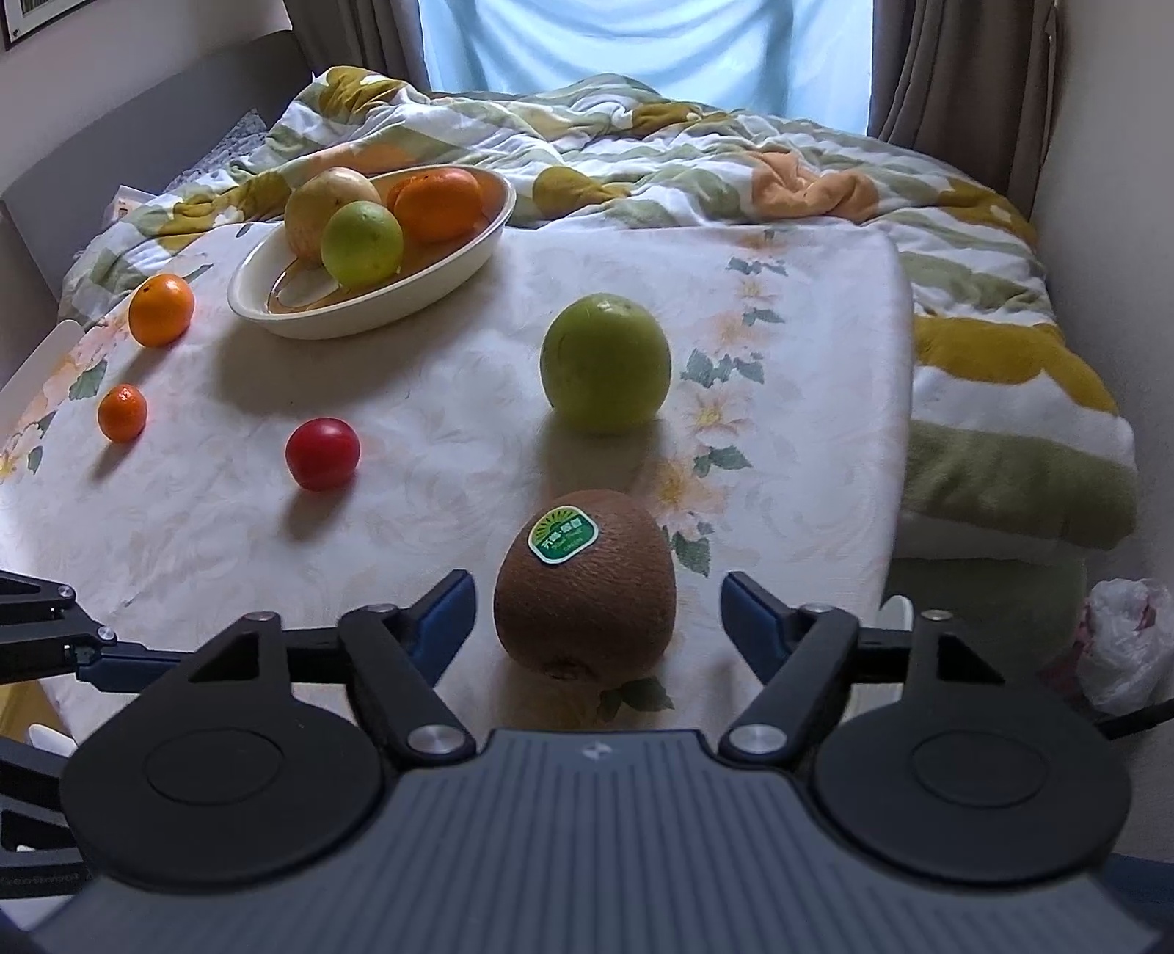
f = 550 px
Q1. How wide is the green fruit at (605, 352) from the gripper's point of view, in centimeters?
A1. 5.1 cm wide.

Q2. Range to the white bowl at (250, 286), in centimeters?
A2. Approximately 30.0 cm.

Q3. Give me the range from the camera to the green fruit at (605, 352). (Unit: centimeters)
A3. Somewhere near 19.5 cm.

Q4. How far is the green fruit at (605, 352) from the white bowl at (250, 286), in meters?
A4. About 0.265 m apart.

